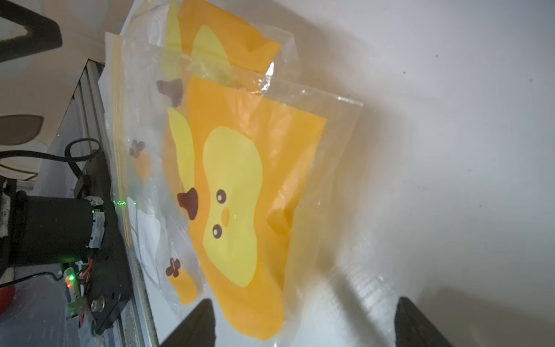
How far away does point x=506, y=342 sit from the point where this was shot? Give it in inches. 3.1 inches
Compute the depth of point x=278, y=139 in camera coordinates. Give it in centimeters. 11.2 centimeters
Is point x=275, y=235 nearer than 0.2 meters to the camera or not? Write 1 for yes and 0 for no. 1
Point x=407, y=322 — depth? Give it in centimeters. 8.3 centimeters
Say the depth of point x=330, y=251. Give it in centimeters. 12.4 centimeters
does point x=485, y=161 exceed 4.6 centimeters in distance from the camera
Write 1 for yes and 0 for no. 1
